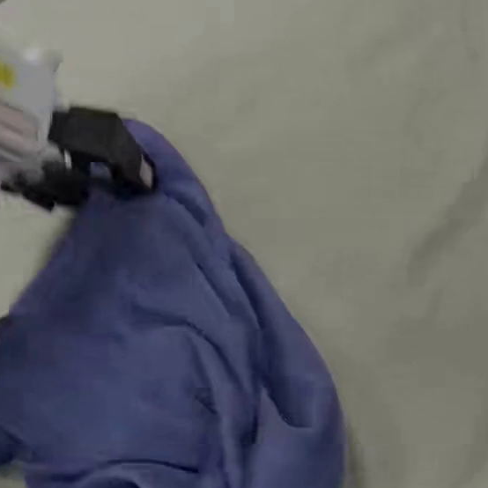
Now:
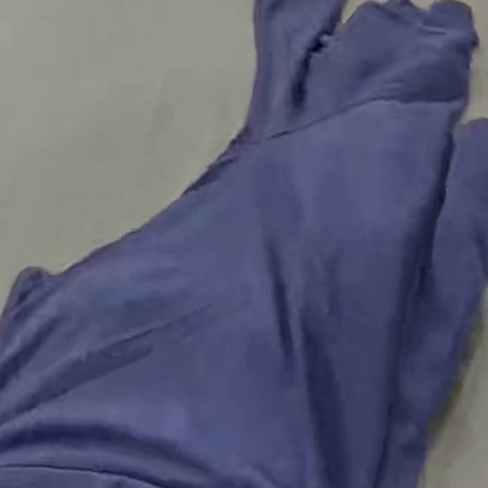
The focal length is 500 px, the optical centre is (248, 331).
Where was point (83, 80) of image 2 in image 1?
out of view
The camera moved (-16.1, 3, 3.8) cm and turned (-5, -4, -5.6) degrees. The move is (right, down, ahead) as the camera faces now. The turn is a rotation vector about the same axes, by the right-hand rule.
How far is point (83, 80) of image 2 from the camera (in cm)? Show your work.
In image 1: out of view, so can't triangulate
Depth ≈ 52.3 cm
